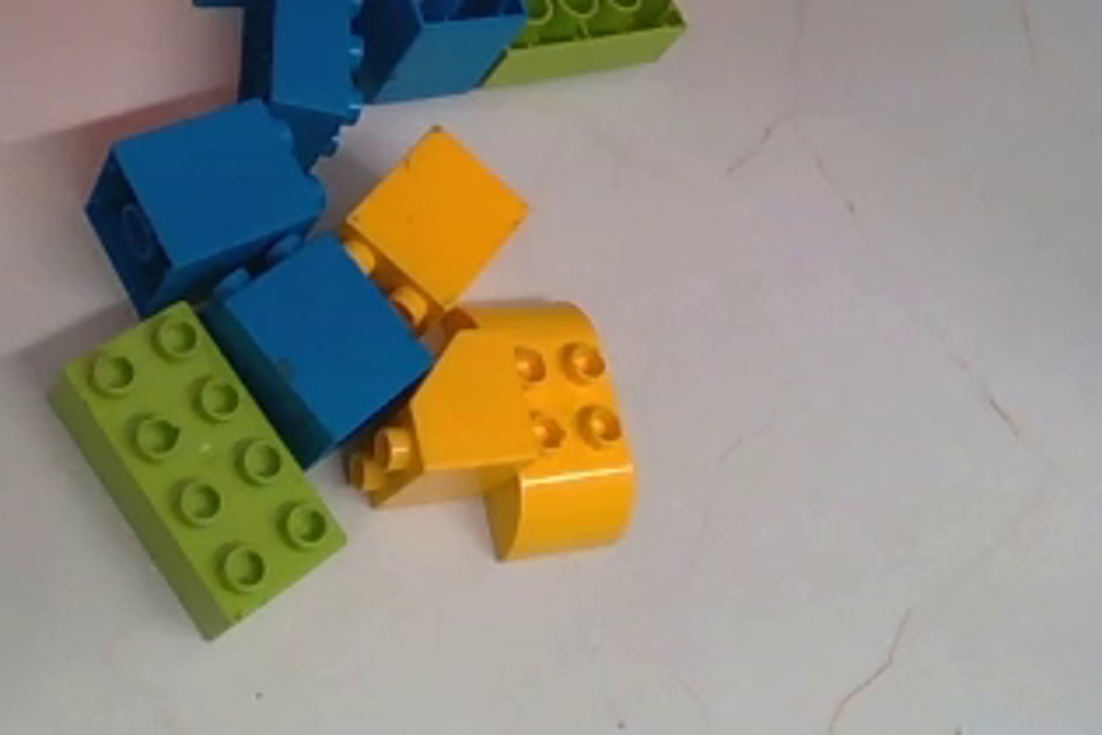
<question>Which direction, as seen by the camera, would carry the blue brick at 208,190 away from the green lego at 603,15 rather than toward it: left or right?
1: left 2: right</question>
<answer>1</answer>
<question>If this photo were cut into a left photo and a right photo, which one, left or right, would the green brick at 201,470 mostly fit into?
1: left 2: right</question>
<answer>1</answer>
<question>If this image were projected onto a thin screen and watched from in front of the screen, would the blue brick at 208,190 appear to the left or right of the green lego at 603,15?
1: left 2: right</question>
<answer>1</answer>
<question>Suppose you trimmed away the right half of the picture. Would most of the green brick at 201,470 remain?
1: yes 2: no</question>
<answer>1</answer>
